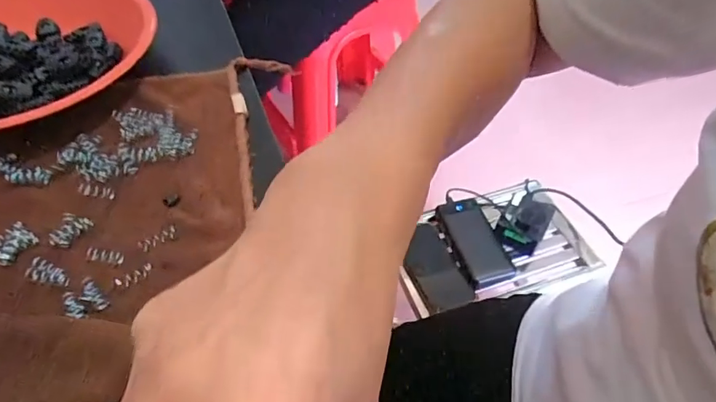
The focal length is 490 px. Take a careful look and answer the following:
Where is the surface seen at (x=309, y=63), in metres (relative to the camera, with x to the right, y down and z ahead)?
(-0.099, -0.284, 1.012)

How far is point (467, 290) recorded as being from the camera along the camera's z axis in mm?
725

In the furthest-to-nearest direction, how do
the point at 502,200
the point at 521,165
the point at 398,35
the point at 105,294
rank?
1. the point at 398,35
2. the point at 521,165
3. the point at 502,200
4. the point at 105,294

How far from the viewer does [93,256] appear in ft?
0.82

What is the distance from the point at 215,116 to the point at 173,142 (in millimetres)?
33

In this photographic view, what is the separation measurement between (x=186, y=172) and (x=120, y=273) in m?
0.07

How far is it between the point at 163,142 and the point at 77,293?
10.5 centimetres

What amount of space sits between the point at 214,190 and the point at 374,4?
806 millimetres

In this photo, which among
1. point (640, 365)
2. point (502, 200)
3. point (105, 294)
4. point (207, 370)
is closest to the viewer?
point (207, 370)

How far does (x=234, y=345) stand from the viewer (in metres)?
0.14

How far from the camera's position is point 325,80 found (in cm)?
105.0

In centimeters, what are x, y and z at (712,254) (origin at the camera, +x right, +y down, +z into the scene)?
(14.5, 2.2, 20.1)

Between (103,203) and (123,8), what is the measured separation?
192 mm

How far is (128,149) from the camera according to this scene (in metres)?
0.30

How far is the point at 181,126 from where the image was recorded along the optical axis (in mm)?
311

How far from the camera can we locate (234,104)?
33.0 cm

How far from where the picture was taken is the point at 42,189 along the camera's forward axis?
278 mm

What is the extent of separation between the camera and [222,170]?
290 mm

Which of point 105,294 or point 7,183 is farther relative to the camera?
point 7,183

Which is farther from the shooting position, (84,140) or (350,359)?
(84,140)

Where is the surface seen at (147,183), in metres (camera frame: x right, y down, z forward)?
(-0.121, -0.010, 0.282)

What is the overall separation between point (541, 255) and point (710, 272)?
23.60 inches

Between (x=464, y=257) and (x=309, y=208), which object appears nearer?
(x=309, y=208)
